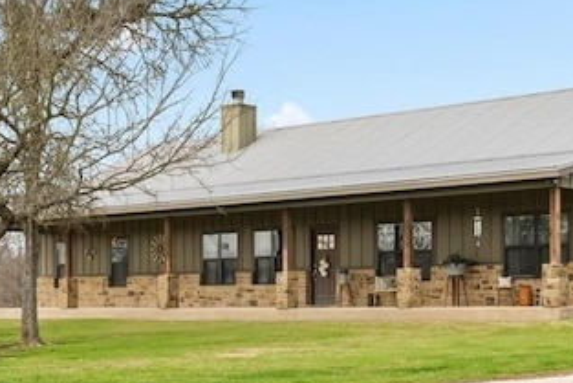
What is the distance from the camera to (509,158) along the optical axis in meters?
27.0

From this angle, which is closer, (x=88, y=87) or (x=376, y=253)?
(x=88, y=87)

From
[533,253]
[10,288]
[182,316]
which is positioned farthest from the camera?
[10,288]

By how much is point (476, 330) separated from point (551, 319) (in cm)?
284

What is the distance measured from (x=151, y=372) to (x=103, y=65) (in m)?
7.27

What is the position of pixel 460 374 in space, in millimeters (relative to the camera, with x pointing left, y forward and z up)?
(-1990, 14571, -2095)

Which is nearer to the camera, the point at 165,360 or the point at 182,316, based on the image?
the point at 165,360

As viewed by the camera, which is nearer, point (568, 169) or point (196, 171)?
point (568, 169)

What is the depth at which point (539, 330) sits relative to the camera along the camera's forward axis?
2201 centimetres

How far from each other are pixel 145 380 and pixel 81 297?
78.4 ft

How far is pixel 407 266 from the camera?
27924mm

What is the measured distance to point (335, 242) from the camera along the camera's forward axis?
103 feet

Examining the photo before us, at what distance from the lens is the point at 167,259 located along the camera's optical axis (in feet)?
115

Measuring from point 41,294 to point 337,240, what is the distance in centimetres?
1218

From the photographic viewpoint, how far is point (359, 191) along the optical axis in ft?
91.6

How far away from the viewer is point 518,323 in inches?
958

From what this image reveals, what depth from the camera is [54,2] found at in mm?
22487

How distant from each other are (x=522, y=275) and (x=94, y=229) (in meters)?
14.9

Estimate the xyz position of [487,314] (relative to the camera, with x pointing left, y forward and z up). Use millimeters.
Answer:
(-4035, 25478, -2461)

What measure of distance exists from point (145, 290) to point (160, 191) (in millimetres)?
3049

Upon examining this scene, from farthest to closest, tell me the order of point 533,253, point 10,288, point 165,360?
1. point 10,288
2. point 533,253
3. point 165,360

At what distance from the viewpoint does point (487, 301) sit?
2796 cm

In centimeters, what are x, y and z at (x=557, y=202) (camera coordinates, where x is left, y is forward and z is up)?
(-533, 2491, -22)
